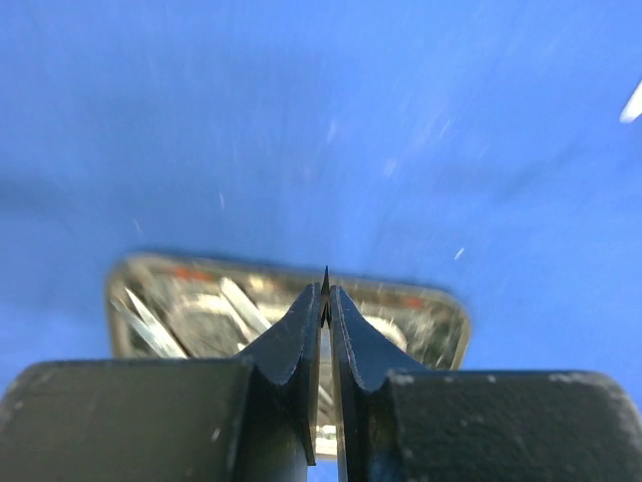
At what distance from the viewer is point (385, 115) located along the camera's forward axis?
0.22m

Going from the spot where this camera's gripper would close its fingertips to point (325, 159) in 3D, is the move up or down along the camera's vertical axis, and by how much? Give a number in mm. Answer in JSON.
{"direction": "up", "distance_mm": 68}

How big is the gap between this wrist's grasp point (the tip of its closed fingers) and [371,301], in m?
0.12

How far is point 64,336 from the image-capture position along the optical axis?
0.28 meters

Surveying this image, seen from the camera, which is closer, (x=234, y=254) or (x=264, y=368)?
(x=264, y=368)

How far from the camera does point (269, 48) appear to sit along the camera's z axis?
0.676 ft

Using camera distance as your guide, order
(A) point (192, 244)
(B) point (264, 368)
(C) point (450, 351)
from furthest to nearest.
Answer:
(C) point (450, 351)
(A) point (192, 244)
(B) point (264, 368)

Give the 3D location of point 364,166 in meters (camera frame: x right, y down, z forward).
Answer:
(0.021, -0.047, 0.228)

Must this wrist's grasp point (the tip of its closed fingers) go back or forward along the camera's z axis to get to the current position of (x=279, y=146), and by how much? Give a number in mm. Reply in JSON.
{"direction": "forward", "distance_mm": 75}

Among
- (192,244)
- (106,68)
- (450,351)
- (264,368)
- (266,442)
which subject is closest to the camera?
(266,442)

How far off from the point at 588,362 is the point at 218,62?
1.018 feet

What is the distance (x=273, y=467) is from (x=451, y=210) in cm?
21.3

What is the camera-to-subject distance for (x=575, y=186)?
0.23 m

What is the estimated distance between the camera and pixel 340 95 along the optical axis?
0.21 meters

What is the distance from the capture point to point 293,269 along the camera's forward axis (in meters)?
0.25

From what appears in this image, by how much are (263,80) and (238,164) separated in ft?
0.16

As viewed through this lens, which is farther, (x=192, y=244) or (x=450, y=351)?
(x=450, y=351)

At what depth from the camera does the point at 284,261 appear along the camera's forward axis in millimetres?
252

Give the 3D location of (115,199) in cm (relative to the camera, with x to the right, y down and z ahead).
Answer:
(-13.0, -2.9, 23.9)

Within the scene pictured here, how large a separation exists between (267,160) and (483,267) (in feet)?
0.49

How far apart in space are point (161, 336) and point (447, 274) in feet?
0.67

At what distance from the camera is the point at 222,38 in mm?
204

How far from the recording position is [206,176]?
232 millimetres

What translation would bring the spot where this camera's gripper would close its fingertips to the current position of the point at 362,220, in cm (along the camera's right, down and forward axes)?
(2.2, -3.4, 9.1)

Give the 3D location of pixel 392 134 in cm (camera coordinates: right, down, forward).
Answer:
(3.6, -6.3, 22.1)

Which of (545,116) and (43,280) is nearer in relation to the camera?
(545,116)

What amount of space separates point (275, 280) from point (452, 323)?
122 millimetres
